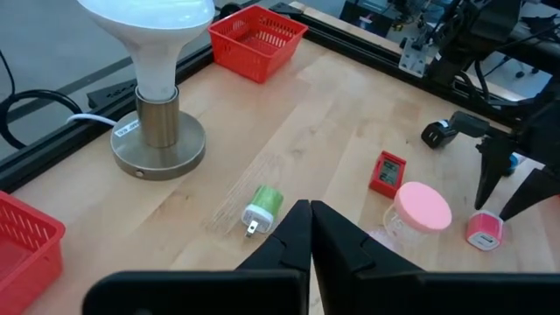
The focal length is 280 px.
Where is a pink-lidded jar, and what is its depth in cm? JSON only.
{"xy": [416, 217], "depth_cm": 20.9}
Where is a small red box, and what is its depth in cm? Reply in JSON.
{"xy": [386, 180], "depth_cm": 35.0}
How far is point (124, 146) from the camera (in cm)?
28.9
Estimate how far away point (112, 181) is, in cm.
28.1
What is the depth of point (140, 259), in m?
0.238
